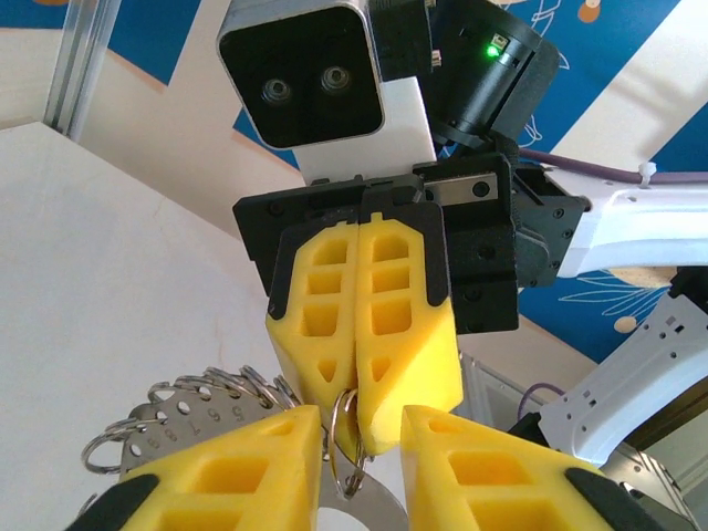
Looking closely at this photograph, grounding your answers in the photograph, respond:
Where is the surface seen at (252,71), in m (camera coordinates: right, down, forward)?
(-0.029, -0.055, 0.122)

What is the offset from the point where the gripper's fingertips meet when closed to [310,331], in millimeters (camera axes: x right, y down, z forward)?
(-14, -17, 25)

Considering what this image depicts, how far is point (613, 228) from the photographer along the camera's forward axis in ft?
0.862

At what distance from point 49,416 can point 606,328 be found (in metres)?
0.799

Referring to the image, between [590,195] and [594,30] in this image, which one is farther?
[594,30]

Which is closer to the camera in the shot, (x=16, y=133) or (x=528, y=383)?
(x=16, y=133)

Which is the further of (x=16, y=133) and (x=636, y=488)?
(x=636, y=488)

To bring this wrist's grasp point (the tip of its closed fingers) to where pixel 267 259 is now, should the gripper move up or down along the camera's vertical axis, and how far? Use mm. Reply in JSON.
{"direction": "up", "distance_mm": 37}

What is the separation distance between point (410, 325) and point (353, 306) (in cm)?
1.6

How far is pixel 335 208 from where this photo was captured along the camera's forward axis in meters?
0.152

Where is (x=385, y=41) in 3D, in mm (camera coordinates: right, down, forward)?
(9, -64, 124)

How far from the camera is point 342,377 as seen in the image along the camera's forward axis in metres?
0.102

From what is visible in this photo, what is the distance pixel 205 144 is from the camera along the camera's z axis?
685 millimetres

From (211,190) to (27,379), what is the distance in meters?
0.426

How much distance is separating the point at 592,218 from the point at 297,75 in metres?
0.205

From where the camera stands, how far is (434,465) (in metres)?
0.066

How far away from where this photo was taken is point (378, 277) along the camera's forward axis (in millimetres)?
120

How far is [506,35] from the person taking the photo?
18.8 cm

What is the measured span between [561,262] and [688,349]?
21.7cm

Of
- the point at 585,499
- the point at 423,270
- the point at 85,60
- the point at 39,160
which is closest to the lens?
the point at 585,499

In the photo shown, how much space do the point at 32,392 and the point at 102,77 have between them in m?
0.508

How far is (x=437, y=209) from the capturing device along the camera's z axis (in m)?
0.131

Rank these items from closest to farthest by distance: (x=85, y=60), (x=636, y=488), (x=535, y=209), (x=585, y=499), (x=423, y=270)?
(x=585, y=499)
(x=423, y=270)
(x=535, y=209)
(x=85, y=60)
(x=636, y=488)

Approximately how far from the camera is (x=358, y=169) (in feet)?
0.548

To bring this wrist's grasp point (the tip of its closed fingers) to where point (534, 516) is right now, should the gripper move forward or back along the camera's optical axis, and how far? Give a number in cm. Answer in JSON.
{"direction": "back", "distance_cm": 3.4}

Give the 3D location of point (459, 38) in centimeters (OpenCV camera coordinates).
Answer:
(4.6, -10.0, 19.1)

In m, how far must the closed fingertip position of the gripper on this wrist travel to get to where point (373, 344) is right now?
0.020
